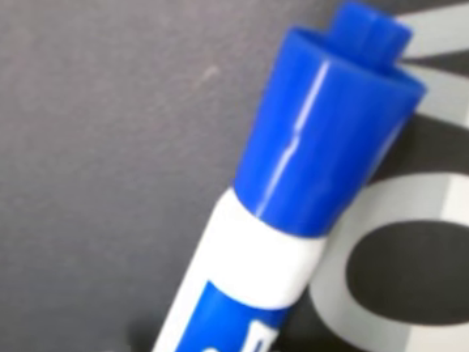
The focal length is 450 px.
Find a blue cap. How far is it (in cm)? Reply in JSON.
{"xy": [337, 101], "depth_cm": 5.0}
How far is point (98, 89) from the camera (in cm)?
6.9
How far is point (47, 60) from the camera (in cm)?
6.8
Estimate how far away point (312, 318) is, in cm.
8.1
